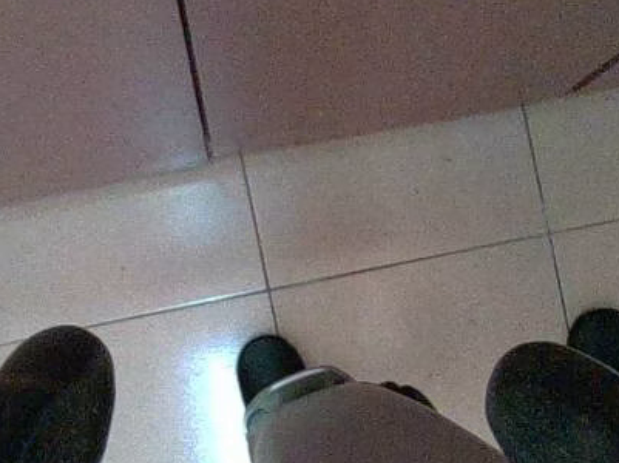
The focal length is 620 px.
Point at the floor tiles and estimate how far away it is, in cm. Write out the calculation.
Position in the image: (152, 258)
Edge pixels: (103, 195), (130, 317)
Apparent size = sqrt((130 - 103)^2 + (317 - 195)^2) = 125 px
Actual size: about 12.3 cm
Distance from the camera = focal length * actual size / apparent size = 620 * 12.3 / 125 = 61.0 cm
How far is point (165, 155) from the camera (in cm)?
54.8
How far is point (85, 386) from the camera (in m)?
0.088
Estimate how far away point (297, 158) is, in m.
0.610
